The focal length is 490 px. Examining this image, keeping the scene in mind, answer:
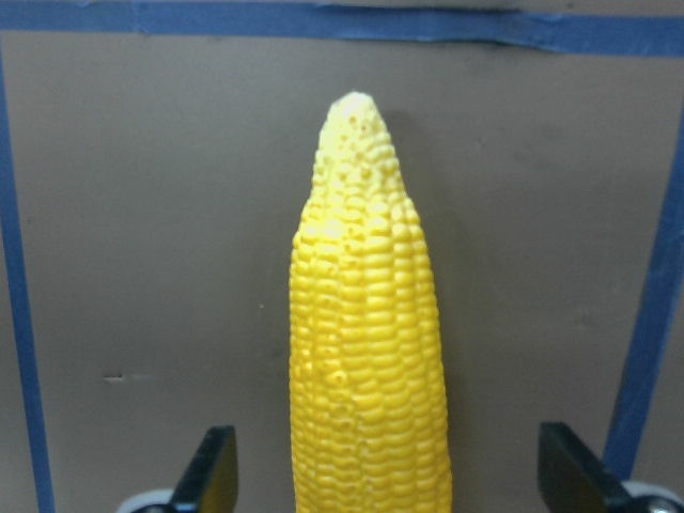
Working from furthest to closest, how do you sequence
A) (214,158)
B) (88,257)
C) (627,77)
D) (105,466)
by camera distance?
(105,466) > (88,257) > (214,158) > (627,77)

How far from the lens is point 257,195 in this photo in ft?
0.560

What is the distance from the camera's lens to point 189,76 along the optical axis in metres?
0.166

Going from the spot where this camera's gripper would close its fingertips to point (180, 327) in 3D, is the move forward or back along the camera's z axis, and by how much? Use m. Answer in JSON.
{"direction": "forward", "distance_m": 0.032}

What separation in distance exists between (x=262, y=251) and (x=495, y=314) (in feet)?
0.270

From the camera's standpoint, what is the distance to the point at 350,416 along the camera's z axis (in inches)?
5.26

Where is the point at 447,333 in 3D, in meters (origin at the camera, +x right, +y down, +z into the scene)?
(0.034, 0.026, 0.167)

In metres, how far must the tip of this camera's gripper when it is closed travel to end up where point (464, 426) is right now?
0.032

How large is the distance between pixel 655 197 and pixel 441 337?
0.250 ft

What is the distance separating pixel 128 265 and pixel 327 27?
115 mm

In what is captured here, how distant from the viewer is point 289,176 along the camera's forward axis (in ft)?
0.546

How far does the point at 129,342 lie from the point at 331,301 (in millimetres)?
111

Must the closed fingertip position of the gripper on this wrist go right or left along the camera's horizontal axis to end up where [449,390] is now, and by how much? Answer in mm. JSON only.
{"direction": "right", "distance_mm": 24}

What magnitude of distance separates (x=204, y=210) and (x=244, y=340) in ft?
0.167

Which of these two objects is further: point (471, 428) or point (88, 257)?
point (88, 257)

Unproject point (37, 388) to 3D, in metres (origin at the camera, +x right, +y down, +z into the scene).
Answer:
(-0.137, 0.059, 0.219)

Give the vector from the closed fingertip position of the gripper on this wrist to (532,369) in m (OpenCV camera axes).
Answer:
(0.049, -0.021, 0.002)

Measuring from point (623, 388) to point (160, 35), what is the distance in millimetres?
189

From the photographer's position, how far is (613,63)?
0.443 ft

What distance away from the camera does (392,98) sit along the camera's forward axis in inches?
5.98

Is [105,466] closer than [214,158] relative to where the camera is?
No

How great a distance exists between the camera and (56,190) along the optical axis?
7.50 inches

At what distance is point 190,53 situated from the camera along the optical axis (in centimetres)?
16.4

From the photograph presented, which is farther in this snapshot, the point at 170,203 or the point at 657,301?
the point at 170,203

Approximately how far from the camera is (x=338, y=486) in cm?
13.9

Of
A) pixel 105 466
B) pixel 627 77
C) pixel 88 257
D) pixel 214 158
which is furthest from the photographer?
pixel 105 466

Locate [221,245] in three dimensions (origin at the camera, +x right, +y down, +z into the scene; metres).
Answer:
(-0.045, -0.004, 0.179)
